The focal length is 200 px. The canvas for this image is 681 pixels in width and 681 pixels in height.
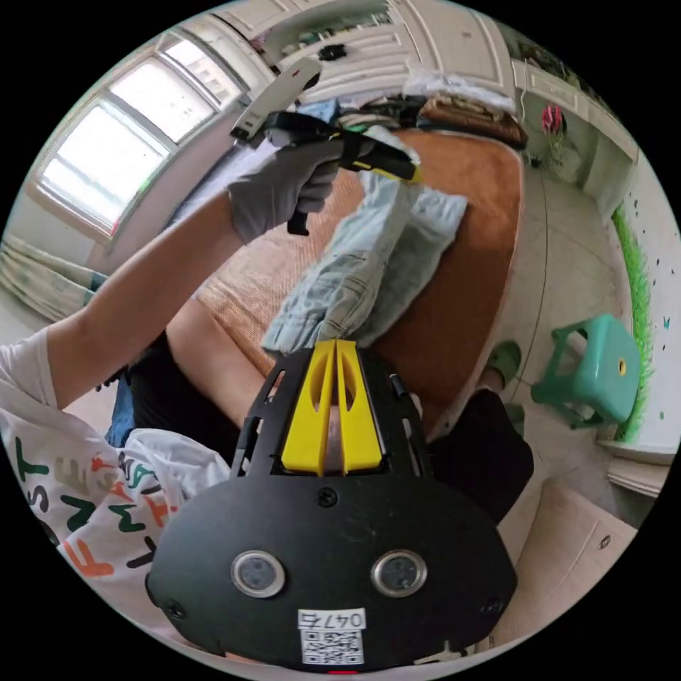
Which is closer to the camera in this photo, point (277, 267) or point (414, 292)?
point (414, 292)

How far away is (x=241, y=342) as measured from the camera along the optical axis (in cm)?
38.8

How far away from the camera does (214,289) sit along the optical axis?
1.581ft

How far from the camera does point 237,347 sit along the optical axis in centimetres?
37.6

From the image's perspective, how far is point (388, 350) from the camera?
0.277 m

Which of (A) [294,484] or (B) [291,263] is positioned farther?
(B) [291,263]

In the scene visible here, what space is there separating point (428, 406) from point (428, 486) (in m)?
0.225

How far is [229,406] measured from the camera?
300 mm

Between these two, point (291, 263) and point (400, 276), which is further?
point (291, 263)

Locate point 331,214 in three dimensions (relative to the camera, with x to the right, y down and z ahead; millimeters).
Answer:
(-25, -311, 410)

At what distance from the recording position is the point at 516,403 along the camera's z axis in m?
0.590

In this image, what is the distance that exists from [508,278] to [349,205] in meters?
0.371

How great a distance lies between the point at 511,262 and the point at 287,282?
16.61 inches

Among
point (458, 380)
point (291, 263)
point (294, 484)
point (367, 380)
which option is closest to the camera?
point (294, 484)

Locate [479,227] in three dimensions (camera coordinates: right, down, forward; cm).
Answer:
(25.3, -22.0, 27.5)

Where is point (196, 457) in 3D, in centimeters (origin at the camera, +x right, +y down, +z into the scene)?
(-23.4, 17.7, 23.7)

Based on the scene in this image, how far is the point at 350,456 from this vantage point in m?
0.061

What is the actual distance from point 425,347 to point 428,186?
38.0cm

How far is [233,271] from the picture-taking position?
475 mm

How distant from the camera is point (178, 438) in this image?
0.244 metres

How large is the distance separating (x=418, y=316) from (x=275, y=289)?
28.5cm

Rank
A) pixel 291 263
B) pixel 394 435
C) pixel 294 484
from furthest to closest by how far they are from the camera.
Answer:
pixel 291 263
pixel 394 435
pixel 294 484

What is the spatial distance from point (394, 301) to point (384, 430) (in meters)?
0.233
